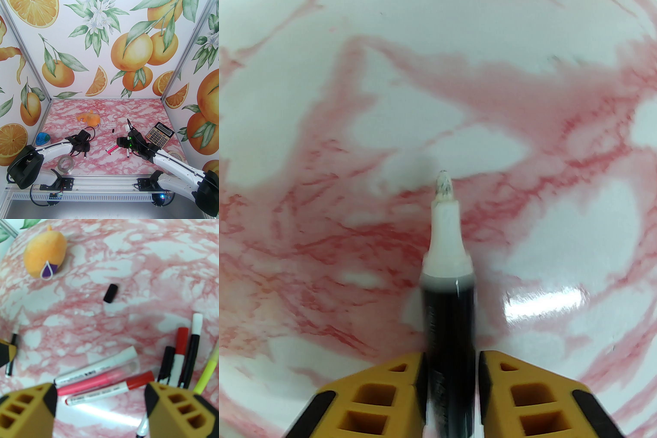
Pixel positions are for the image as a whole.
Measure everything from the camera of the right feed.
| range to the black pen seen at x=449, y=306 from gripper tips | 3.1 cm |
